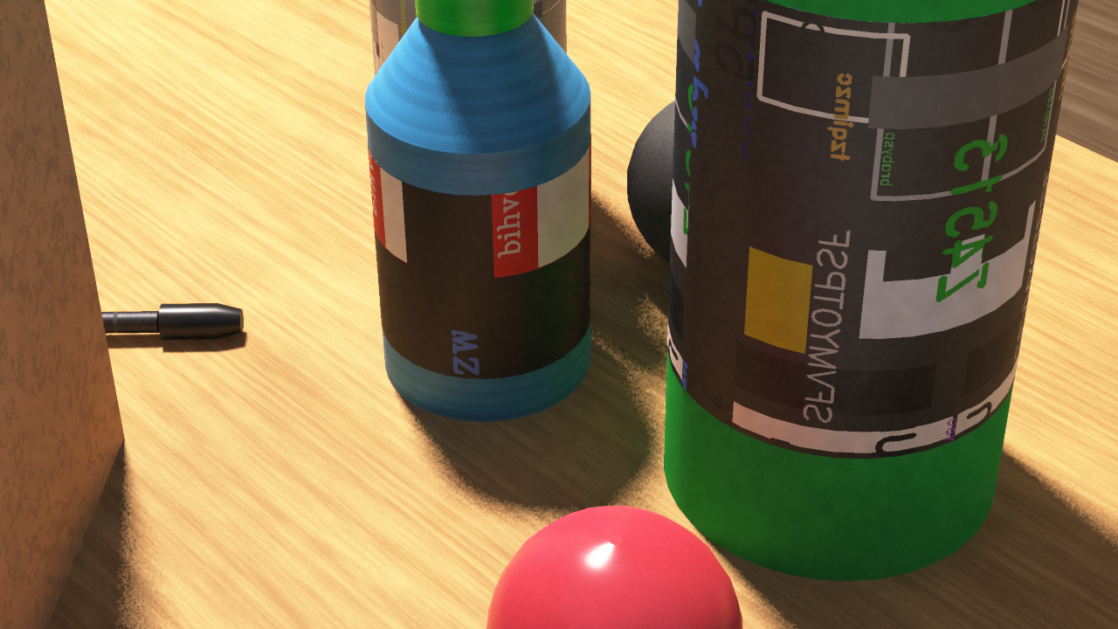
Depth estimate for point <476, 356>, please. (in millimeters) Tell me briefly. 517 mm from the camera.
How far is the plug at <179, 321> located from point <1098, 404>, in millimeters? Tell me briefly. They're about 261 mm apart.
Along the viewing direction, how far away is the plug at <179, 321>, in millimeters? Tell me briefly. It's about 555 mm away.
